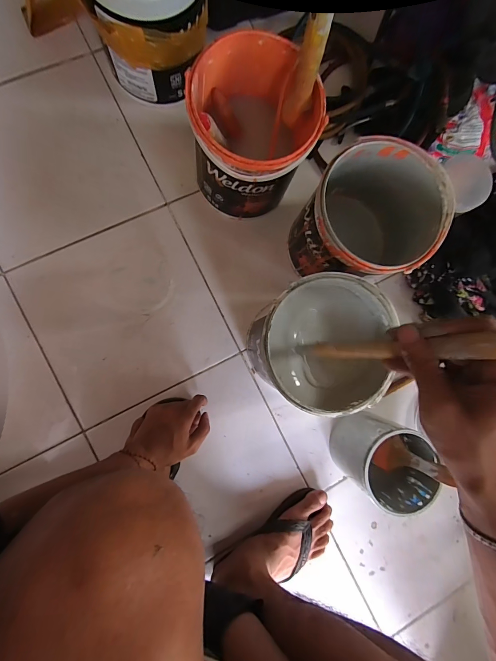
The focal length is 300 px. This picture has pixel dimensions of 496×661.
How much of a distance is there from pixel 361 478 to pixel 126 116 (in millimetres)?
721

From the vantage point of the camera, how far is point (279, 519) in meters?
0.527

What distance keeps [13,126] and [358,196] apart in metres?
0.607

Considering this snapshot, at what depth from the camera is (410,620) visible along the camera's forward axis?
556 mm

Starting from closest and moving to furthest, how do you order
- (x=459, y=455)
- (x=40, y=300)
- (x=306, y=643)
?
1. (x=459, y=455)
2. (x=306, y=643)
3. (x=40, y=300)

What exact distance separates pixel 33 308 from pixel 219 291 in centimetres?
31.5

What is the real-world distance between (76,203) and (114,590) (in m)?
0.570

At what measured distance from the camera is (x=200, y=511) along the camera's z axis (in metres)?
0.532

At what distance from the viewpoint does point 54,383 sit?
0.521 m

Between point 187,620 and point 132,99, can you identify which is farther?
point 132,99

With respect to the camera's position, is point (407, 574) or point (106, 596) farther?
point (407, 574)

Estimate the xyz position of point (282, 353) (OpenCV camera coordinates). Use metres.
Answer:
(0.048, 0.032, 0.419)

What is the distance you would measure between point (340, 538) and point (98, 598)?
570 millimetres

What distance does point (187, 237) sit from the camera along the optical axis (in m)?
0.551

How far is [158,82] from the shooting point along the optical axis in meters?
0.498

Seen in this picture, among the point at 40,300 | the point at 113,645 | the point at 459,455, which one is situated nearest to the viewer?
the point at 113,645

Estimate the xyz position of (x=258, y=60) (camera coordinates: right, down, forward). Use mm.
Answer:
(15, -378, 423)

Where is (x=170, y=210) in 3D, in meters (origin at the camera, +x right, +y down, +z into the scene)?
(-0.140, -0.218, 0.548)

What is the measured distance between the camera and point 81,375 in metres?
0.517

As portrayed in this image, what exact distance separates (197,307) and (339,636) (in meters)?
0.451

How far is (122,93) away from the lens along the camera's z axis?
1.764 ft

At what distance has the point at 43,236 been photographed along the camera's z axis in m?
0.515

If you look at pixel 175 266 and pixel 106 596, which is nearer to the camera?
pixel 106 596
